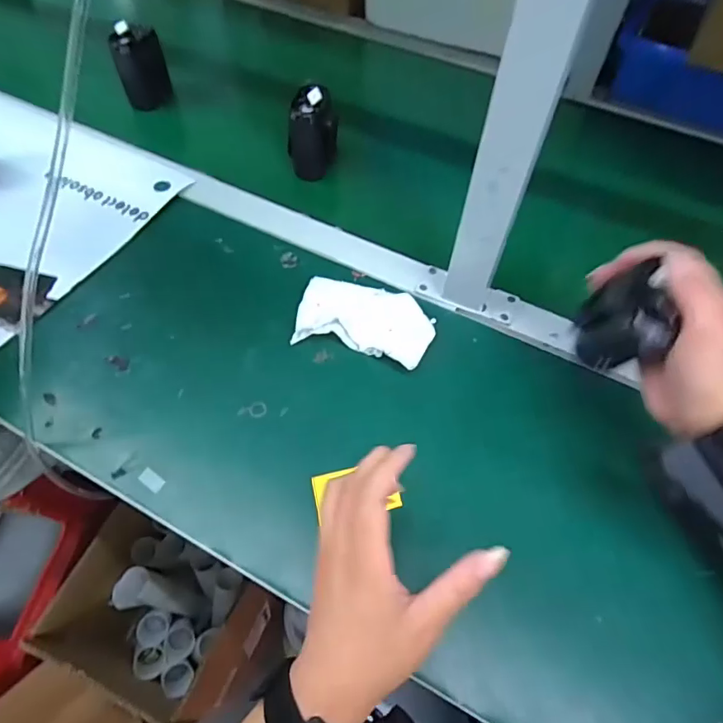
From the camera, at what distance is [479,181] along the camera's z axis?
37.1 centimetres

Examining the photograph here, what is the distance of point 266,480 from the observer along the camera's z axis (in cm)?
38.4

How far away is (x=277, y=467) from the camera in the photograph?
0.391 metres

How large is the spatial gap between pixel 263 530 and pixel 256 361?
0.504ft

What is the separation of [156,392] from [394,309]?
8.94 inches

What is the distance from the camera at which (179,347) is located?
0.456m

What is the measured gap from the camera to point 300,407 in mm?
421

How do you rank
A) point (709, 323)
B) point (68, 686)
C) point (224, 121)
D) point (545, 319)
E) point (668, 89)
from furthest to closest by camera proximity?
point (68, 686) → point (224, 121) → point (668, 89) → point (545, 319) → point (709, 323)

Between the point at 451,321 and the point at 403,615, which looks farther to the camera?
the point at 451,321

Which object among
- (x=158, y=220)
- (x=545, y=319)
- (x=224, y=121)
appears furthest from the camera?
(x=224, y=121)

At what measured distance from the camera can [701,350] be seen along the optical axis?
0.312 meters

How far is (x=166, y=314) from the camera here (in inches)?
18.68

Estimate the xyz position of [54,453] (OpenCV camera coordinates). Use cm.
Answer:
(-25.0, 7.5, 39.9)

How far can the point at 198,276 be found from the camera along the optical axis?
500 mm

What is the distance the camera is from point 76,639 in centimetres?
75.6

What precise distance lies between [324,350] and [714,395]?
0.296 m

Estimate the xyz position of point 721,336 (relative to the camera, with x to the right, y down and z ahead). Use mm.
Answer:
(223, -16, 304)

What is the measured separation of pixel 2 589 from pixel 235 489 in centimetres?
105.1

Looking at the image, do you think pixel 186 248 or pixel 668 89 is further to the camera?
pixel 668 89

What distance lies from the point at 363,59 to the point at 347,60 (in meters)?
0.028

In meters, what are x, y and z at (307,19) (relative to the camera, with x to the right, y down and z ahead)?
(-0.093, -0.587, 0.841)

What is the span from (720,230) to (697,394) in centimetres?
38.9

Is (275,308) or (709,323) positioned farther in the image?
(275,308)
